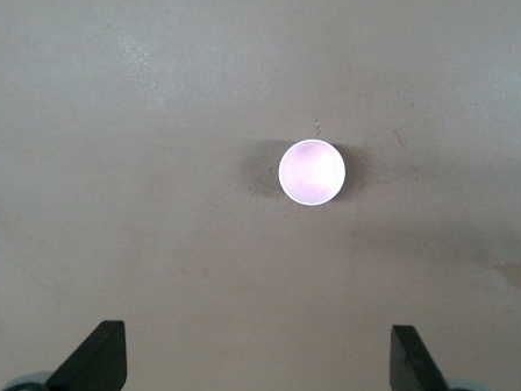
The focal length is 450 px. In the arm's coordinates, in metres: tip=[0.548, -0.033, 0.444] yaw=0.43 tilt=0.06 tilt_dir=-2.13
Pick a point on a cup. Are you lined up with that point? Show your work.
Cup: pixel (311, 172)
Going straight down, the gripper lands at: (294, 191)
Gap right in the picture ~ 0.020 m
Gap up in the picture ~ 0.020 m
Picture right, in the arm's axes = (cos(yaw), sin(yaw)) = (cos(0.43), sin(0.43)) = (0.909, 0.417)
Picture up, in the arm's axes = (-sin(yaw), cos(yaw)) = (-0.417, 0.909)
Move = gap right * picture right + gap up * picture up = 0.020 * (0.909, 0.417) + 0.020 * (-0.417, 0.909) = (0.010, 0.027) m
New position = tip + move = (0.548, -0.033) + (0.010, 0.027) = (0.558, -0.006) m
Distance to move = sqrt(0.010**2 + 0.027**2) = 0.029 m
Lined up (within 0.02 m)? 0.029 >= 0.02, so no
